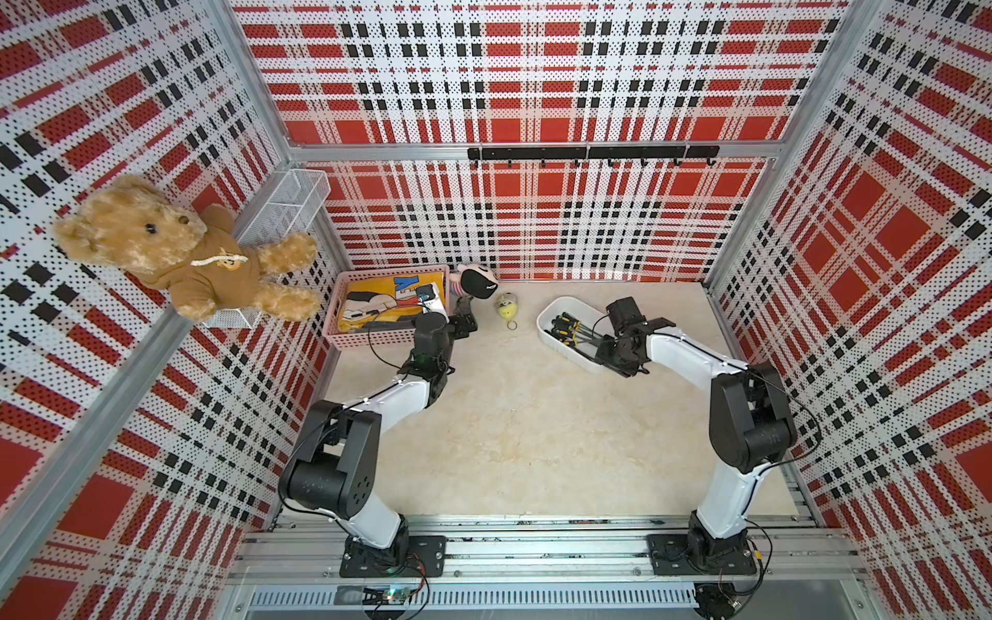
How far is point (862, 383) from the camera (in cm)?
73.3
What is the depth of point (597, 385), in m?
1.007
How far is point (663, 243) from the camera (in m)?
1.180
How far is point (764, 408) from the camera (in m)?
0.544
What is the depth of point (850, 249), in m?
0.762
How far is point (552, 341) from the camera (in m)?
1.024
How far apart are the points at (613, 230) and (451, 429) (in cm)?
74.1
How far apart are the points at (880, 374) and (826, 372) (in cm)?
12.7
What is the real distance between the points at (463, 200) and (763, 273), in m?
0.849
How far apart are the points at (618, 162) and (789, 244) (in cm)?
46.8
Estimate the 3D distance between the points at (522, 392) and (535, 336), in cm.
18.6
